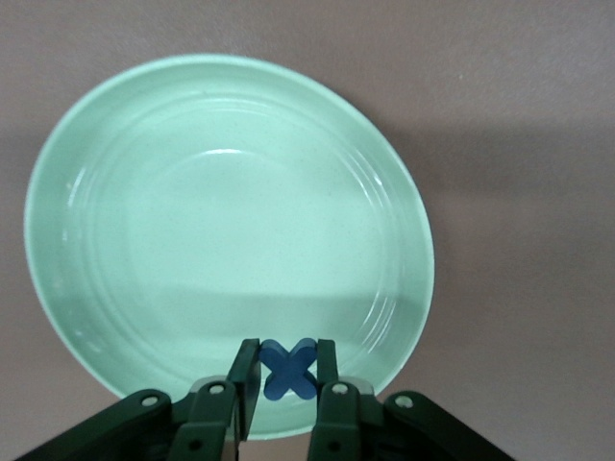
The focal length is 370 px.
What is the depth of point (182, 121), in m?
0.18
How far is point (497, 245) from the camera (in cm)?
19.4
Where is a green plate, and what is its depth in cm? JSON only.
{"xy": [116, 221], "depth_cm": 19.9}
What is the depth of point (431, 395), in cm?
22.6
